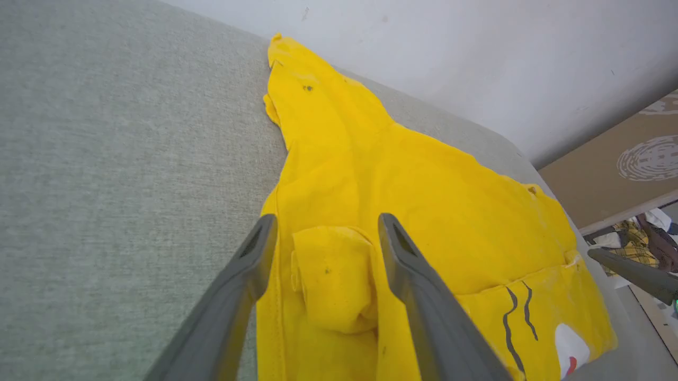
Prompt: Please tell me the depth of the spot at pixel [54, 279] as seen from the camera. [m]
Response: 0.092

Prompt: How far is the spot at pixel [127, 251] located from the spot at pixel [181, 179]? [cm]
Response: 4.3

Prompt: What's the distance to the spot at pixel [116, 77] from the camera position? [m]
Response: 0.155

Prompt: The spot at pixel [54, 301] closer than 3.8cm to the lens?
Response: No

